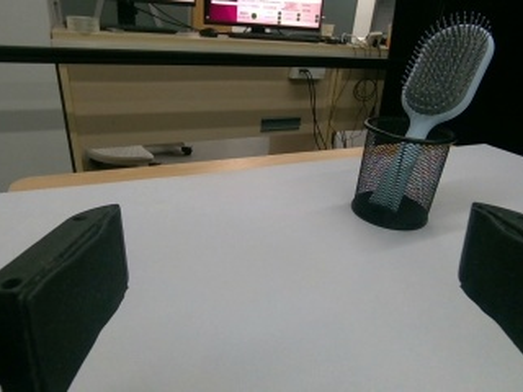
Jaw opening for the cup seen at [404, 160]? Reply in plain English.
Maybe 7.6 cm.
